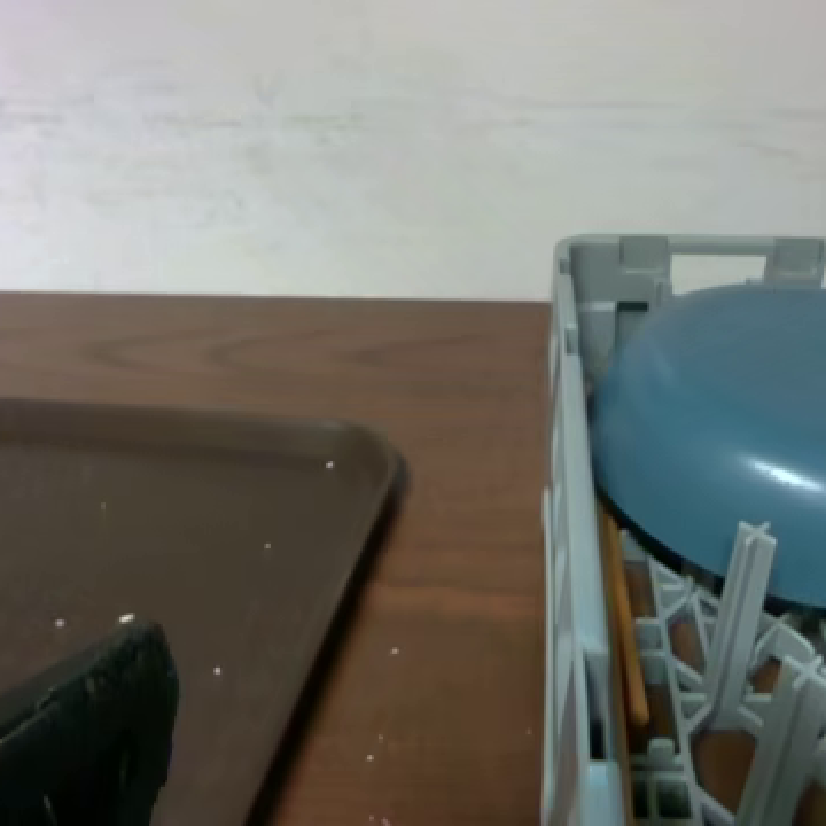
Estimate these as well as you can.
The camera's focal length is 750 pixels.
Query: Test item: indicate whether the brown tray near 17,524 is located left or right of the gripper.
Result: left
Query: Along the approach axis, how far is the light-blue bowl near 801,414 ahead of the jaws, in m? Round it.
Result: 0.18 meters
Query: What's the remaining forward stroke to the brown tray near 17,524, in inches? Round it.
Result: 9 inches
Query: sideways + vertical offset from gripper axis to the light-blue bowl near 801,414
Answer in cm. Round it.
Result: right: 10 centimeters, then down: 4 centimeters
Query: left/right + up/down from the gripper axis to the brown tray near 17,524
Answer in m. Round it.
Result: left: 0.25 meters, then down: 0.13 meters
